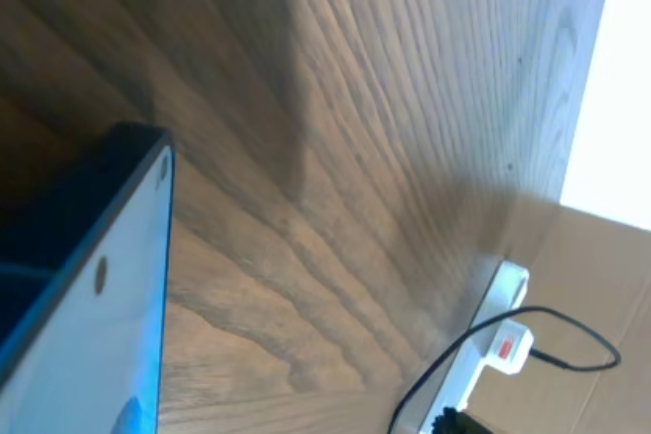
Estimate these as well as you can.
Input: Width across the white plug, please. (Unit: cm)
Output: 3.7 cm
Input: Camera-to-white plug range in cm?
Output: 49.4 cm
